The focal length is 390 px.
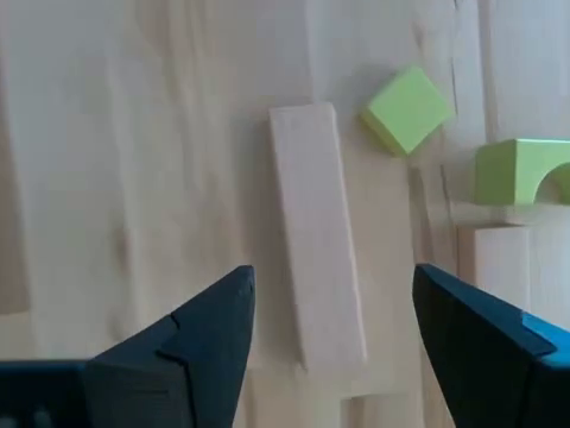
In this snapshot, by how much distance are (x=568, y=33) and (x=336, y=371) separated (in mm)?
206

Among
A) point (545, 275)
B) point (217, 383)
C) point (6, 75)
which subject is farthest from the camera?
point (545, 275)

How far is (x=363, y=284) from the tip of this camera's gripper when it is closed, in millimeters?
82

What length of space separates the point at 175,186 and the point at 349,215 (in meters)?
0.082

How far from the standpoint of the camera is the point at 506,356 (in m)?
0.064

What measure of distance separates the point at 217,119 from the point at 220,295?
0.110 metres

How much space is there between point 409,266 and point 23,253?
0.176 meters

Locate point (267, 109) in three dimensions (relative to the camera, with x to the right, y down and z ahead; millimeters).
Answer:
(-8, -48, 177)

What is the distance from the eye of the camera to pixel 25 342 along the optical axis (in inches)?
6.81

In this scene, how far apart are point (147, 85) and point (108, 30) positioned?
0.092ft

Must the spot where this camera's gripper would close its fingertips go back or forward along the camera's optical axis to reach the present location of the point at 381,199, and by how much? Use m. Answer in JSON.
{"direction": "forward", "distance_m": 0.076}

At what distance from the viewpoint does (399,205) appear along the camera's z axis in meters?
0.185

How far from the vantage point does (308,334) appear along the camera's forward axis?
0.182 meters

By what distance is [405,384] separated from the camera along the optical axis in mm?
190

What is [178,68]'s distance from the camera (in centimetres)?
17.3

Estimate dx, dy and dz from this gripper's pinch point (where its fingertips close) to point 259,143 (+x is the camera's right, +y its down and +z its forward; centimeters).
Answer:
(-2.7, -5.1, 6.9)

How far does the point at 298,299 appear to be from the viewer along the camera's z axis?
0.181 meters

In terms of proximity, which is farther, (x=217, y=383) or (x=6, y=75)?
(x=6, y=75)

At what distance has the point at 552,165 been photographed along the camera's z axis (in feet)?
0.533

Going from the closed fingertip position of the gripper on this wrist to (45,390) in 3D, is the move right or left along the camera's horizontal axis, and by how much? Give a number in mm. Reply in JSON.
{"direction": "left", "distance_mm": 38}

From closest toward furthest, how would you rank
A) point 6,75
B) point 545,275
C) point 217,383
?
point 217,383
point 6,75
point 545,275

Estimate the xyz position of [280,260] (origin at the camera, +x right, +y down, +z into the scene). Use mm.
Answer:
(-2, 22, 182)

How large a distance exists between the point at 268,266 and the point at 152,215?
5.7 cm

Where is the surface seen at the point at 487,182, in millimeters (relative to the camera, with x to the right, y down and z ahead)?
(97, -15, 179)

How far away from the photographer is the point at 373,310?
18.7 centimetres

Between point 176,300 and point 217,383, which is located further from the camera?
point 176,300

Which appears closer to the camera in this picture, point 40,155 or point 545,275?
point 40,155
